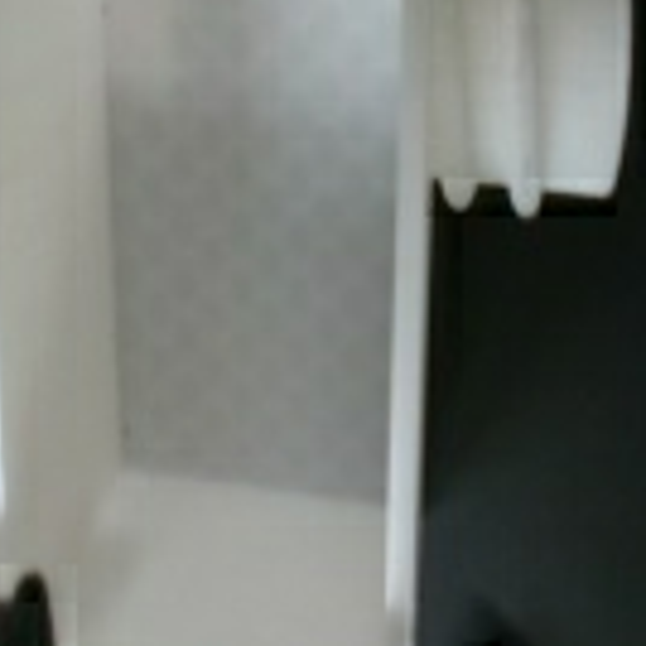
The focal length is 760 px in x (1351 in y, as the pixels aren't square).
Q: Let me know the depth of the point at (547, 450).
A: 15.0cm.
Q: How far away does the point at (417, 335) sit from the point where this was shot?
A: 10.2cm.
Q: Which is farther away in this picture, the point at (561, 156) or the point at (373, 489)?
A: The point at (373, 489).
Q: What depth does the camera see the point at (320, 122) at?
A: 14.3cm.
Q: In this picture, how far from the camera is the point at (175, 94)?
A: 14.7cm.
